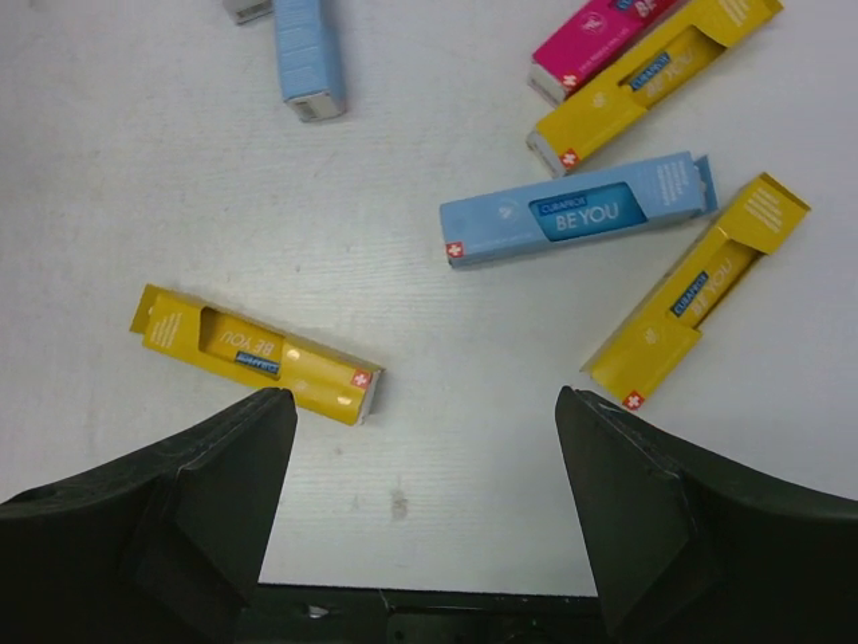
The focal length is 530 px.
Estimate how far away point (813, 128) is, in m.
0.343
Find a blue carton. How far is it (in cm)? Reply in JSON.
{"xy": [662, 191], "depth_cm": 31.9}
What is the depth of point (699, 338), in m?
0.311
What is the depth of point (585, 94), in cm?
32.3
